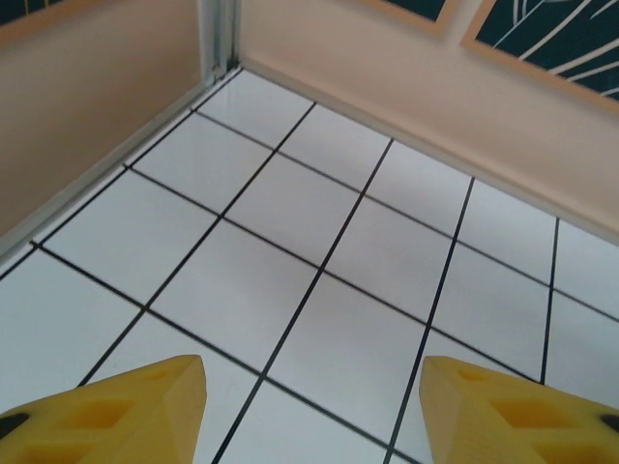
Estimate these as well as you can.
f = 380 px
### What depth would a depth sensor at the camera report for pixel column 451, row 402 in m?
0.076 m

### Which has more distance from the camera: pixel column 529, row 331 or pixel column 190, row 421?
Pixel column 529, row 331

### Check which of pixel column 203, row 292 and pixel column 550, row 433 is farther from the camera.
Pixel column 203, row 292

